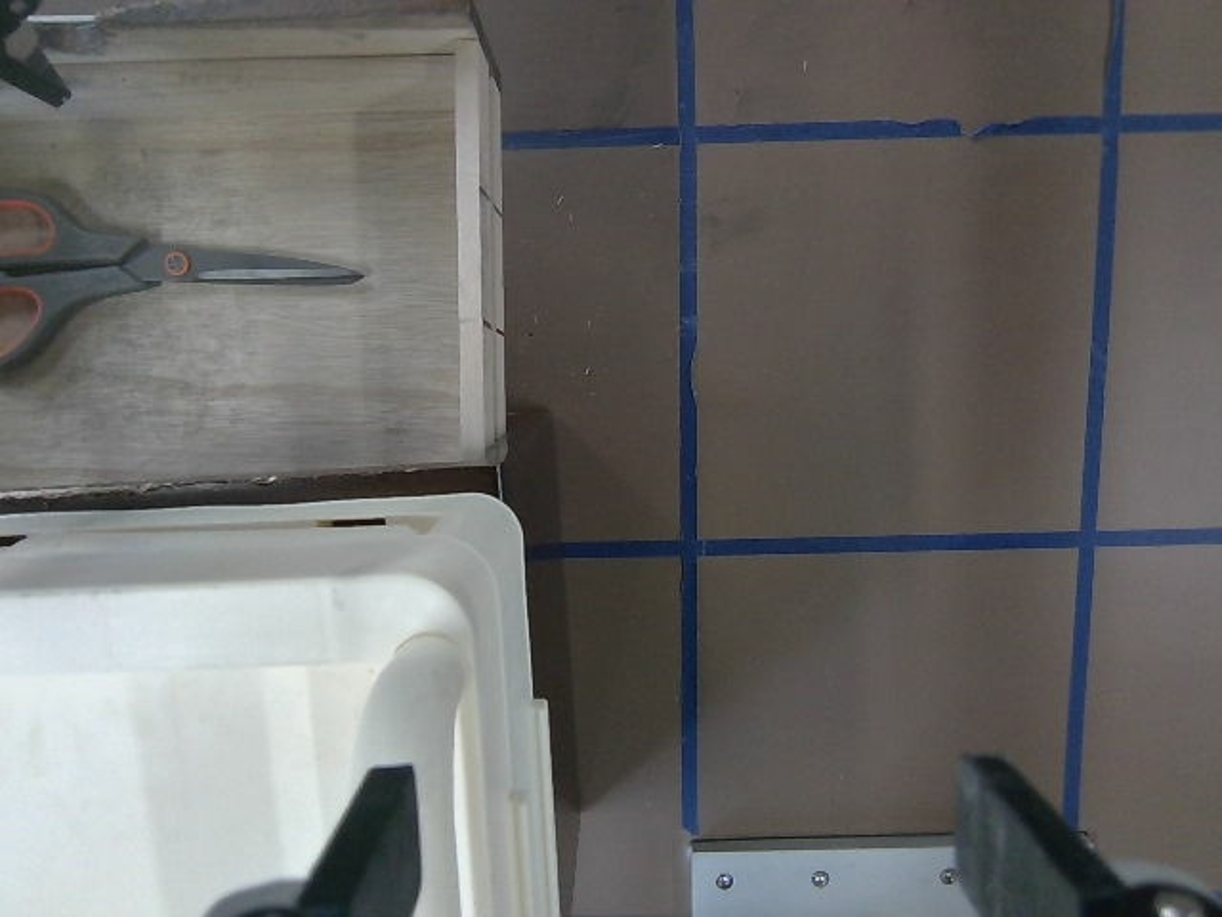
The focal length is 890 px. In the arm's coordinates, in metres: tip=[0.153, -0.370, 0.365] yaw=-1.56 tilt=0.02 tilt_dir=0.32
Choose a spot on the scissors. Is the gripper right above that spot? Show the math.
Scissors: at (62, 266)
Where the gripper would land: (645, 506)
Error right in the image ≈ -0.256 m
Error up in the image ≈ 0.132 m
Image right, in the arm's axes = (cos(yaw), sin(yaw)) = (cos(-1.56), sin(-1.56)) = (0.011, -1.000)
Image up, in the arm's axes = (-sin(yaw), cos(yaw)) = (1.000, 0.011)
Move = error right × image right + error up × image up = -0.256 × (0.011, -1.000) + 0.132 × (1.000, 0.011) = (0.129, 0.257) m
Target = tip + move = (0.153, -0.370) + (0.129, 0.257) = (0.282, -0.113) m
Distance to move = √(0.129² + 0.257²) = 0.288 m
Lined up (within 0.02 m)? 0.288 ≥ 0.02, so no
